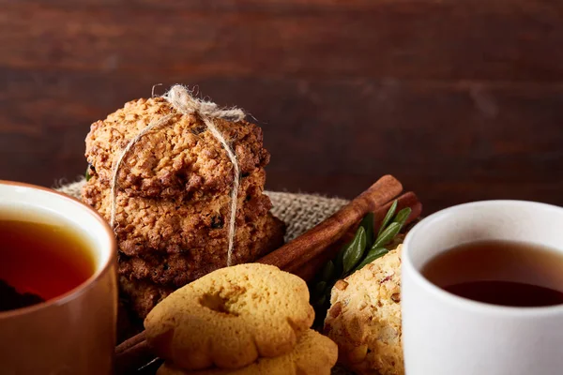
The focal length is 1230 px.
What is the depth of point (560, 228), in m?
0.436
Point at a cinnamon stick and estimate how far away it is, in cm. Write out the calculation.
Position in the image: (287, 254)
Opposite edges: (118, 364), (400, 184)
Apparent size = sqrt((400 - 118)^2 + (364 - 184)^2) = 335 px
Physical size ≈ 15.0 cm
Depth = focal length * physical size / apparent size = 1230 * 15.0 / 335 = 55.1 cm
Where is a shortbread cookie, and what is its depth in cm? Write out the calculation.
Position in the image: (231, 318)
Opposite edges: (148, 337), (308, 299)
Apparent size = sqrt((308 - 148)^2 + (337 - 299)^2) = 164 px
Physical size ≈ 5.9 cm
Depth = focal length * physical size / apparent size = 1230 * 5.9 / 164 = 44.2 cm
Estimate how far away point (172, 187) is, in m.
0.498
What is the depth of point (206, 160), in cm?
50.1
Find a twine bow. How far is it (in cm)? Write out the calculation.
Position in the image: (207, 118)
Opposite edges: (179, 84), (228, 264)
Apparent size = sqrt((228 - 179)^2 + (264 - 84)^2) = 187 px
Physical size ≈ 7.9 cm
Depth = focal length * physical size / apparent size = 1230 * 7.9 / 187 = 52.0 cm
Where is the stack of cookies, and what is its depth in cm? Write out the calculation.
Position in the image: (178, 197)
Opposite edges: (124, 107), (220, 266)
Apparent size = sqrt((220 - 124)^2 + (266 - 107)^2) = 186 px
Physical size ≈ 7.7 cm
Depth = focal length * physical size / apparent size = 1230 * 7.7 / 186 = 50.9 cm
